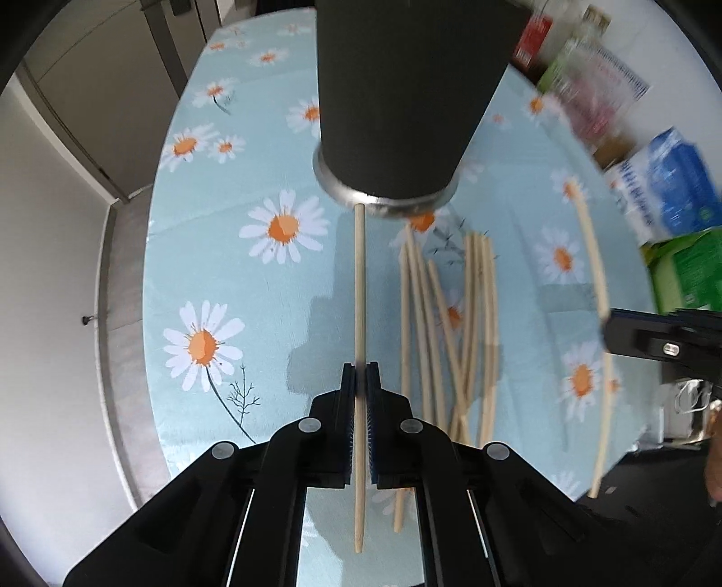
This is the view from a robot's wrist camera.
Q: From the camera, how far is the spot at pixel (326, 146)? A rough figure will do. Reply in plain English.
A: It's about 17 cm away.
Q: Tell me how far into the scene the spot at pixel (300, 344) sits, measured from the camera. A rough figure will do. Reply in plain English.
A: I'd say 17 cm.
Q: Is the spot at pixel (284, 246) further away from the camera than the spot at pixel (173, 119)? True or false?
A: false
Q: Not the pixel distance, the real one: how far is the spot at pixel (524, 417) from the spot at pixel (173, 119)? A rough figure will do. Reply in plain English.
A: Best guess: 45 cm.
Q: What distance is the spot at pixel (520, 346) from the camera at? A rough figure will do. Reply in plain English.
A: I'd estimate 17 cm.
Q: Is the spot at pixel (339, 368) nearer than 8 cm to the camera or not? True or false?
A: false
